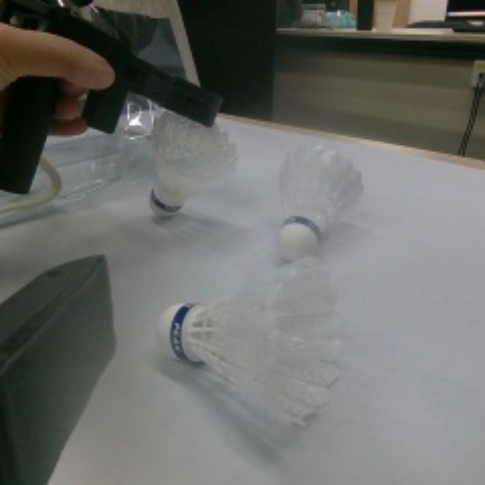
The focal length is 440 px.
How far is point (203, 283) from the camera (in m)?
0.260
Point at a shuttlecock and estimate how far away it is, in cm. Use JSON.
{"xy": [188, 160], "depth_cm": 30.9}
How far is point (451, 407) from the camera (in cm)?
17.8
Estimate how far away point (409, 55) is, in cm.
145.9
